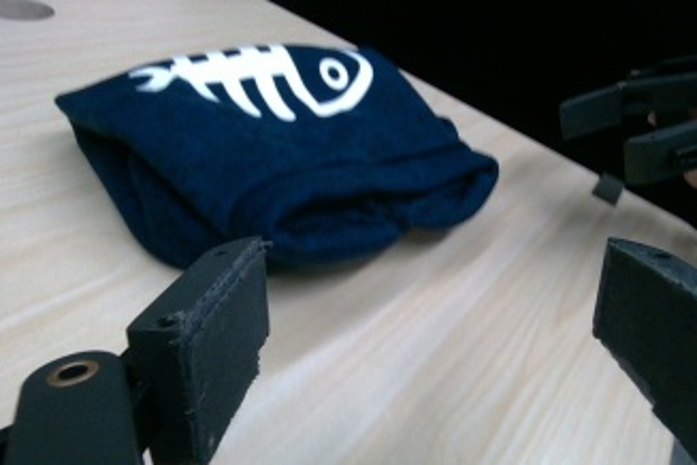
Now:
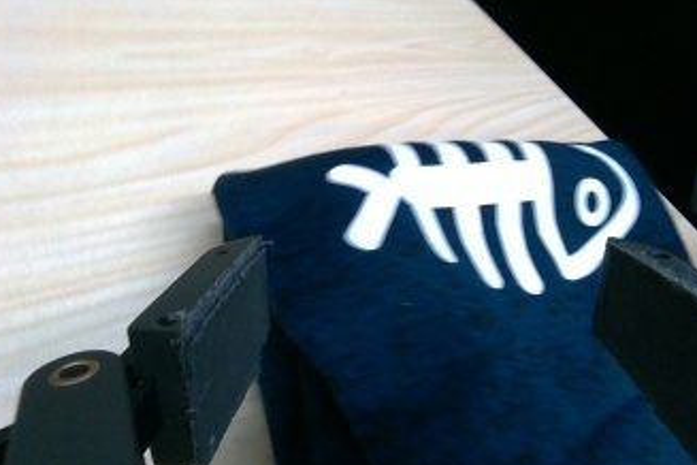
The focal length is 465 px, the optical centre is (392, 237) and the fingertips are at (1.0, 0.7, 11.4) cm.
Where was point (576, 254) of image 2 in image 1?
[325, 103]
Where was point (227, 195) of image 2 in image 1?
[68, 103]
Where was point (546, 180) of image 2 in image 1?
[289, 61]
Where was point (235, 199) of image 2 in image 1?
[74, 103]
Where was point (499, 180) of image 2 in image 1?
[252, 64]
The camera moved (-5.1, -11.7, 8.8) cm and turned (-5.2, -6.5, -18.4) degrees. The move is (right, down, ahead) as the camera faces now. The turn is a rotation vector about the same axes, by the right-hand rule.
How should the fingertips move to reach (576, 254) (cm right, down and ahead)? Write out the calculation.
In image 1: (325, 103)
Lens distortion: small
Without the rotation = (325, 103) rotated by (5.2, 6.5, 18.4) degrees = (430, 51)
Parallax in y = 51 - 254 = -203 px
Pixels from centre = 51 - 237 = -186 px
Depth = (focal length * move down - pixels from centre * move ahead) / parallax = (465 * (-11.7) - (-186) * 8.8) / (-203) = (-5440.5 - (-1636.8)) / (-203) = -3803.7 / (-203) = 18.7 cm
Right of the camera = (x - centre x) * depth / focal length = (576 - 392) * 18.7 / 465 = 7.4 cm
Down from the camera = (y - centre y) * depth / focal length = (254 - 237) * 18.7 / 465 = 0.7 cm
From the fingertips = (right, down, depth) - fingertips = (7.4, 0.7, 18.7) - (1.0, 0.7, 11.4) = (6.4, 0.0, 7.3) cm
Would closing now pinch that exact spot? no
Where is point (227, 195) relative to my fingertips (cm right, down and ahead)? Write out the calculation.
In image 1: (68, 103)
Lens distortion: small
Without the rotation = (68, 103) rotated by (5.2, 6.5, 18.4) degrees = (192, -19)
Parallax in y = -19 - 195 = -214 px
Pixels from centre = -19 - 237 = -256 px
Depth = (focal length * move down - pixels from centre * move ahead) / parallax = (465 * (-11.7) - (-256) * 8.8) / (-214) = (-5440.5 - (-2252.8)) / (-214) = -3187.7 / (-214) = 14.9 cm
Right of the camera = (x - centre x) * depth / focal length = (227 - 392) * 14.9 / 465 = -5.3 cm
Down from the camera = (y - centre y) * depth / focal length = (195 - 237) * 14.9 / 465 = -1.3 cm
From the fingertips = (right, down, depth) - fingertips = (-5.3, -1.3, 14.9) - (1.0, 0.7, 11.4) = (-6.3, -2.0, 3.5) cm
Would closing now pinch that exact spot? no
